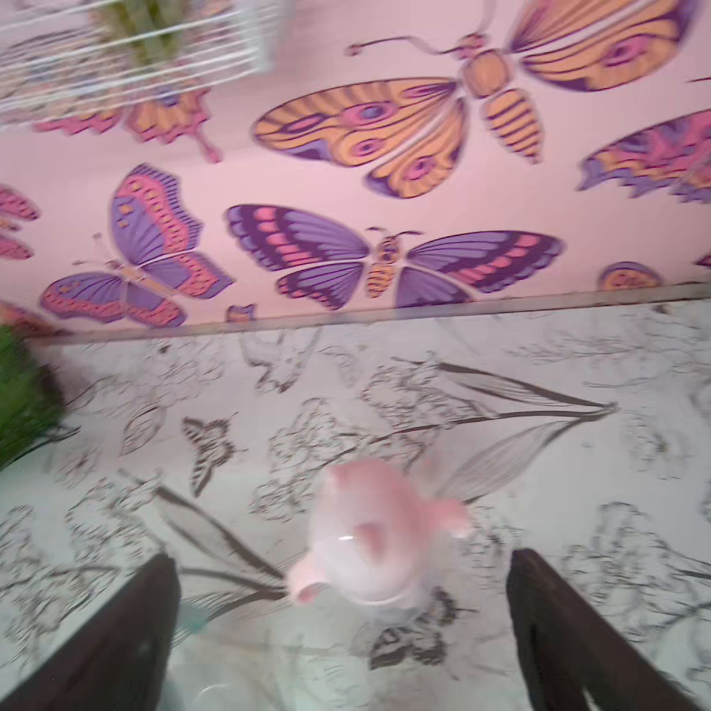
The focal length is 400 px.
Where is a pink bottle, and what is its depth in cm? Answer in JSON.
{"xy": [374, 524], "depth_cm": 19.5}
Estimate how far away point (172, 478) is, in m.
0.439
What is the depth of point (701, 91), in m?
0.333
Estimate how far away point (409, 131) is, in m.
0.371
